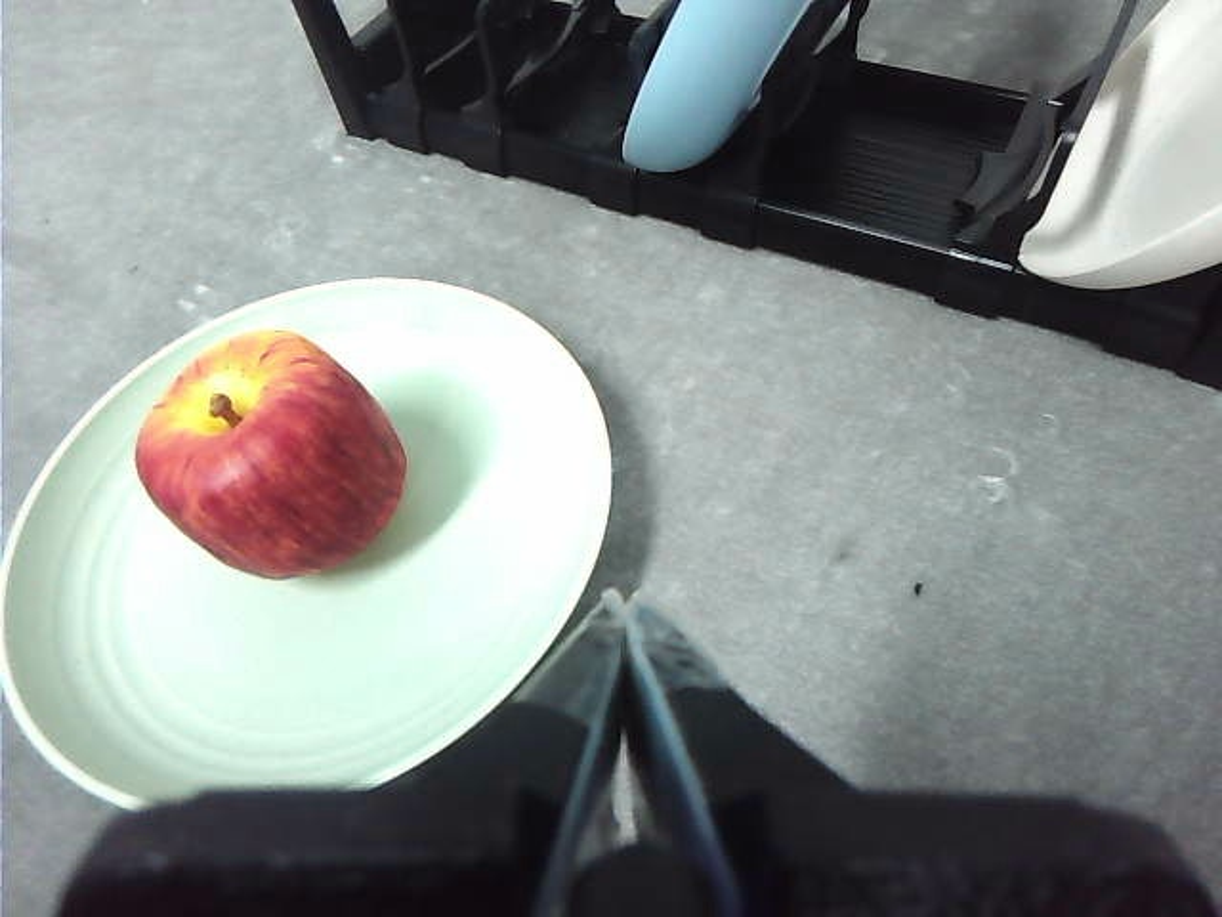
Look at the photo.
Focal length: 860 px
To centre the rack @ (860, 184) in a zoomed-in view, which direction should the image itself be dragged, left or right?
left
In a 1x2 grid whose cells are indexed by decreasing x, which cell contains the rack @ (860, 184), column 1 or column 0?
column 0
